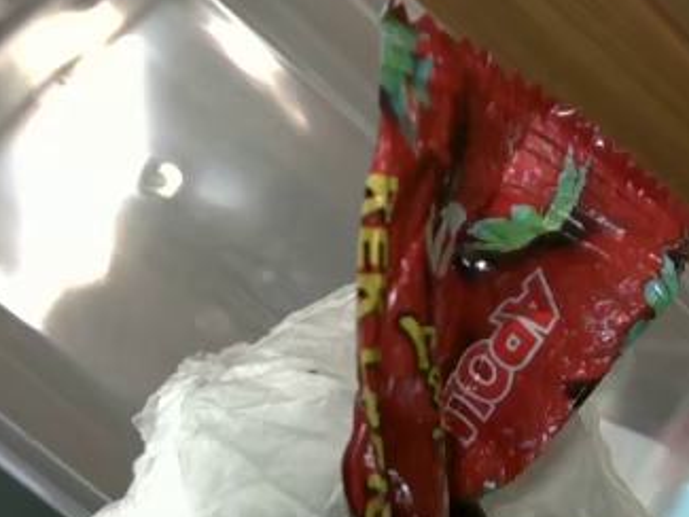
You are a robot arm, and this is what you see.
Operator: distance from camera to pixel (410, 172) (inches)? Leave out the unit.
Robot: 4
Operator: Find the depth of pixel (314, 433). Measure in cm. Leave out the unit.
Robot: 9
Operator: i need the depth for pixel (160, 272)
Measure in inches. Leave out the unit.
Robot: 12
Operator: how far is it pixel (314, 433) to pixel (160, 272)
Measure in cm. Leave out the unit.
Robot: 23
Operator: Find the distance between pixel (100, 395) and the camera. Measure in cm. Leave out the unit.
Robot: 30
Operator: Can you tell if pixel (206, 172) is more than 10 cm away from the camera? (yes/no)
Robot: yes
